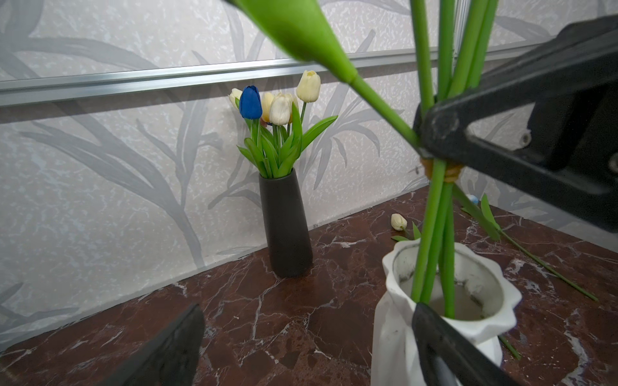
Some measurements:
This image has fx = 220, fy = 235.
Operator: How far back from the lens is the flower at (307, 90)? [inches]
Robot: It's about 13 in away.
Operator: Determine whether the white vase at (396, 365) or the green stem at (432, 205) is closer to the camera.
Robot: The green stem is closer.
